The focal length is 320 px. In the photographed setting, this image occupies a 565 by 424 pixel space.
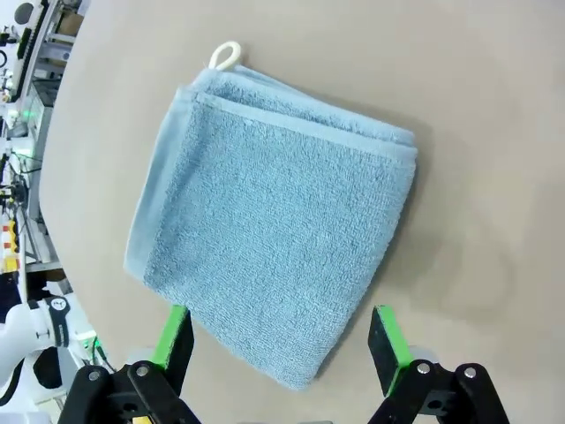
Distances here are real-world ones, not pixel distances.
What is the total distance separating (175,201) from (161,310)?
0.416 ft

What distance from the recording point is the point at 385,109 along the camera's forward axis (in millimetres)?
169

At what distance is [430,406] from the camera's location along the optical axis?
0.087 m

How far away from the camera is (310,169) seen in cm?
18.2

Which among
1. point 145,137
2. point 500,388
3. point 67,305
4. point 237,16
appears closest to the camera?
point 500,388

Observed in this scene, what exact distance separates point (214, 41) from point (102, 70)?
257mm

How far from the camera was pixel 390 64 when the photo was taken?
0.165 m

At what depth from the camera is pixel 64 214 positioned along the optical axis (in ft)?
1.554

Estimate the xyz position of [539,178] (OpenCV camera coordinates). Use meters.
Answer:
(0.127, -0.019, 0.122)

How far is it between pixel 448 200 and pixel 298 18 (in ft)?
0.526

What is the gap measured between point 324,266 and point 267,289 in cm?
4.6

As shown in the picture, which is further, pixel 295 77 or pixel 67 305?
pixel 67 305

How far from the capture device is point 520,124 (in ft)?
0.415

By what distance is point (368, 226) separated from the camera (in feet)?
0.546

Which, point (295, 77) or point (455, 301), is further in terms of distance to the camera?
point (295, 77)

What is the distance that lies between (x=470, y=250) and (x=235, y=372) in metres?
0.200

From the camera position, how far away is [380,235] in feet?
0.538

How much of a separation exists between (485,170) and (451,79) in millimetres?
52

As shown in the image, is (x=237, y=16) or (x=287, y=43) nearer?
(x=287, y=43)

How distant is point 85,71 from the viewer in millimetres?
432

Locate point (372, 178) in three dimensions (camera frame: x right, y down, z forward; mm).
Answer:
(46, -20, 161)

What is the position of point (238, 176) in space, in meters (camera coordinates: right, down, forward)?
(-0.030, -0.028, 0.214)

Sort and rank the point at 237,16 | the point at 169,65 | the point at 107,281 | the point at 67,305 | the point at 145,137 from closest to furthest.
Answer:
1. the point at 237,16
2. the point at 169,65
3. the point at 145,137
4. the point at 107,281
5. the point at 67,305
